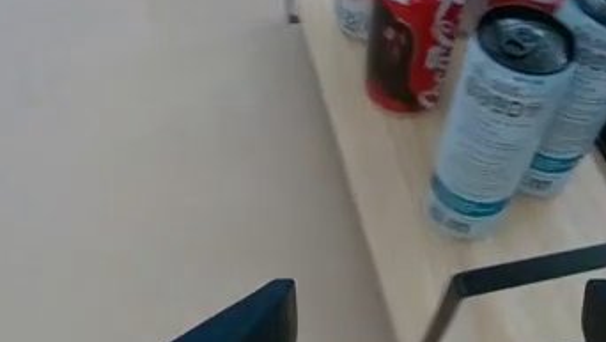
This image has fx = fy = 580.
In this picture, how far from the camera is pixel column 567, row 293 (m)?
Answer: Somewhere near 0.378m.
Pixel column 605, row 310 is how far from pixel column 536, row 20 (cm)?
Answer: Best guess: 24.1cm.
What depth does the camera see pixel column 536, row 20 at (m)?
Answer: Looks like 0.295m.
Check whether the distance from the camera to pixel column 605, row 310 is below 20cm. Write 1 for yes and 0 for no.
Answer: 1
